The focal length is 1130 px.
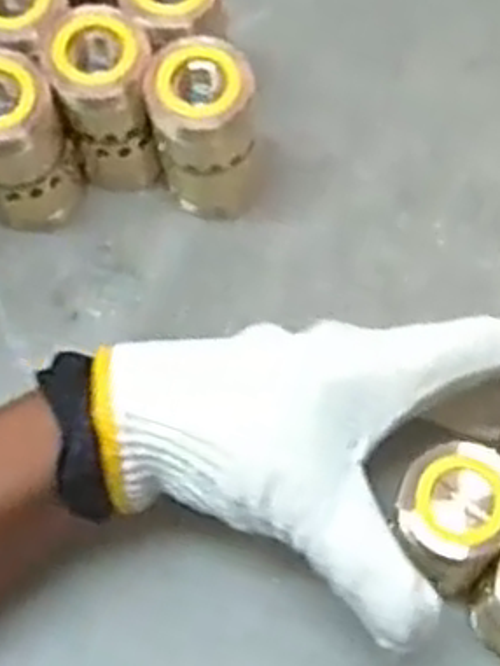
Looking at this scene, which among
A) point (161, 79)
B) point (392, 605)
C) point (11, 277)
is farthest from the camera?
point (11, 277)

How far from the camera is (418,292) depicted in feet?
1.58

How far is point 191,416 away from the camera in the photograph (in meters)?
0.38

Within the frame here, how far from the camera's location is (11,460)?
37.7cm

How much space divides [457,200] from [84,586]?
22.8 centimetres

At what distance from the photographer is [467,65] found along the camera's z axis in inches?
20.65

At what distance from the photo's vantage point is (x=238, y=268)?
48.5 centimetres

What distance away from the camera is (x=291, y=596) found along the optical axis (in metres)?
0.41

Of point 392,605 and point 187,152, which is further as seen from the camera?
point 187,152

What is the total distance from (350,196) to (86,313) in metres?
0.12

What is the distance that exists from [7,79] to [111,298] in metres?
0.09

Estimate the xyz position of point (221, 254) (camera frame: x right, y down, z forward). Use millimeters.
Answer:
(-12, -33, 487)

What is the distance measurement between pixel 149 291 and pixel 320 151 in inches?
4.00

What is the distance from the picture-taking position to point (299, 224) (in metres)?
0.49

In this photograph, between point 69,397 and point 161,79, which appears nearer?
point 69,397

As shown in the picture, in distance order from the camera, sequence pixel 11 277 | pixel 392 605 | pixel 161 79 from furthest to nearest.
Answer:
pixel 11 277, pixel 161 79, pixel 392 605

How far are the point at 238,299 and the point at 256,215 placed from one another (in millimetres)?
42

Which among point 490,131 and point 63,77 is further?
point 490,131

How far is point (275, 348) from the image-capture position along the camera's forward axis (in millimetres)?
399

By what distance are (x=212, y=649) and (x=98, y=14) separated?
24.5 cm

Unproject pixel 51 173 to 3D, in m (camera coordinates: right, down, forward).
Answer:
(-0.079, -0.063, 0.470)

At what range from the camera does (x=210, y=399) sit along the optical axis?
38.4cm

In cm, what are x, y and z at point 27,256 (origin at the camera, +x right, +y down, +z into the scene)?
(-9.4, -3.2, 49.6)
